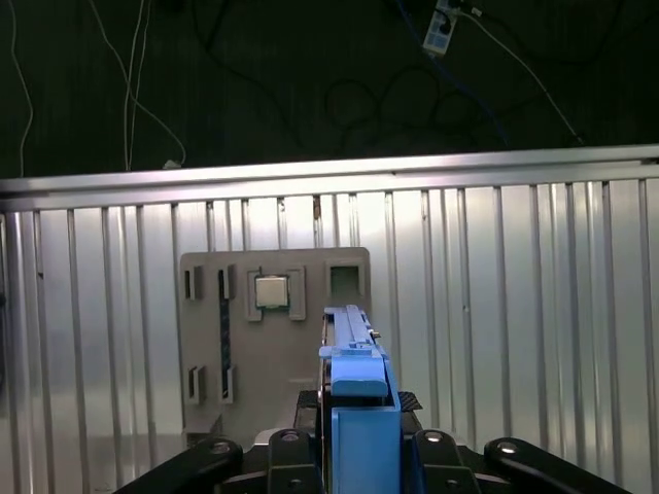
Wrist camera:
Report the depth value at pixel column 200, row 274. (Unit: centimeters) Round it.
approx. 44 centimeters
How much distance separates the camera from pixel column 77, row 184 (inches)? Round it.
approx. 18 inches
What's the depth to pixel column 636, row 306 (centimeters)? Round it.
approx. 44 centimeters
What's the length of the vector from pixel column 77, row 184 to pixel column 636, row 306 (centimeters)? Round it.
approx. 64 centimeters
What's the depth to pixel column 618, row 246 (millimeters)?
approx. 445 millimeters
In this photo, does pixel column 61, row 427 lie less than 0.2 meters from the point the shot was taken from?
no
